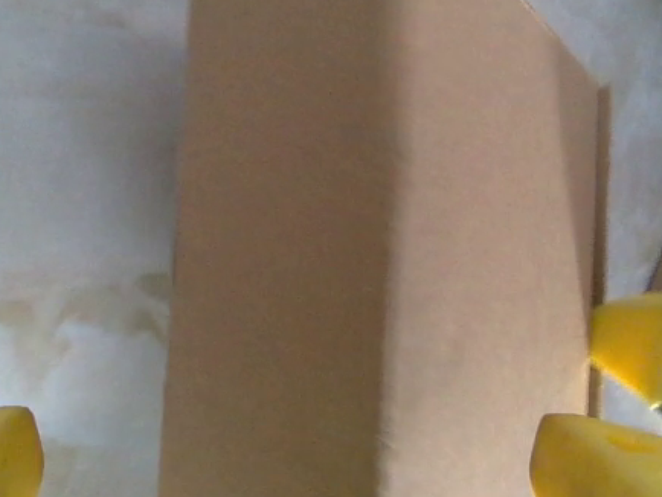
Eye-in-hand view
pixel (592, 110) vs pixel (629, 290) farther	pixel (629, 290)
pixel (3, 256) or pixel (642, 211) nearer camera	pixel (3, 256)
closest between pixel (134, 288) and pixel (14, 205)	pixel (14, 205)
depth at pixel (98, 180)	146 millimeters
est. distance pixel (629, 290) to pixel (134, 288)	294 millimeters
